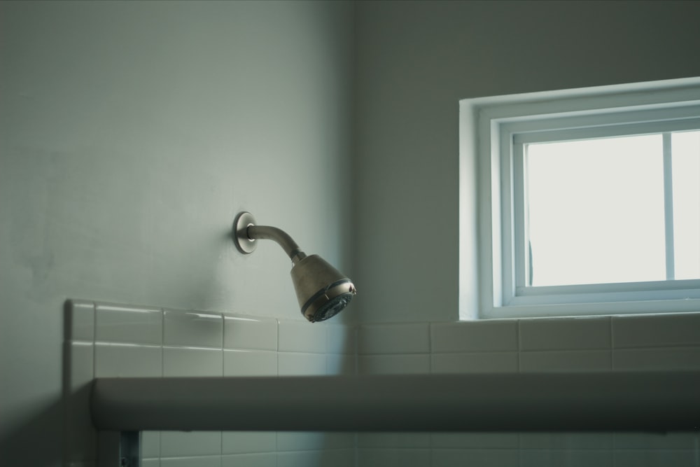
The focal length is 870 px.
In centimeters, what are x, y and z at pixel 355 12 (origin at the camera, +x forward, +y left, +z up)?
(256, -2, 65)

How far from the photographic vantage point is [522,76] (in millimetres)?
2324

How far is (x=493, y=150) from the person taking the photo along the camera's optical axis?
245 centimetres

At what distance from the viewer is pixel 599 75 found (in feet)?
7.40

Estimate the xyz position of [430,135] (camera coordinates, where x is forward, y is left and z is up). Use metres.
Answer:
(2.40, -0.22, 0.27)

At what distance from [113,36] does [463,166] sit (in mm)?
1140

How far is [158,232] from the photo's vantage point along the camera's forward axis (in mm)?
1600

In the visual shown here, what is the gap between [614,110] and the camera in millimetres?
2342

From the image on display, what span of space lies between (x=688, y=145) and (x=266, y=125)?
1157 millimetres

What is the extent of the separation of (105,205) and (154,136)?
0.20 m

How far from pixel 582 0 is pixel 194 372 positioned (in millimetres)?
1407

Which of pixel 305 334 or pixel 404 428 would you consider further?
pixel 305 334

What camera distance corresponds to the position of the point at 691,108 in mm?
2301

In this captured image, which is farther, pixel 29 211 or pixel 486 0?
pixel 486 0

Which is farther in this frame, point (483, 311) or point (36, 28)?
point (483, 311)

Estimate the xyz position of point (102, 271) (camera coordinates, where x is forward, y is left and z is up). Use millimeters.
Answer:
(1448, 412, -63)

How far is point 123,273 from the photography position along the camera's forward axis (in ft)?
4.92

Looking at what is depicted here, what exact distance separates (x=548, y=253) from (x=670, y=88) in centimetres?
55

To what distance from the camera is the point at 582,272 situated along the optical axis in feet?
7.91

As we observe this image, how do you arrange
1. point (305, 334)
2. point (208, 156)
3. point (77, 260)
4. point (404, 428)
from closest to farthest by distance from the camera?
point (404, 428), point (77, 260), point (208, 156), point (305, 334)

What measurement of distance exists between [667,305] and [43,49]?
5.19 ft

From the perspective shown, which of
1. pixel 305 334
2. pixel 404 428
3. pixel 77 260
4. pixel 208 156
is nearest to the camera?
pixel 404 428

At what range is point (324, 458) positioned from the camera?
4.22ft
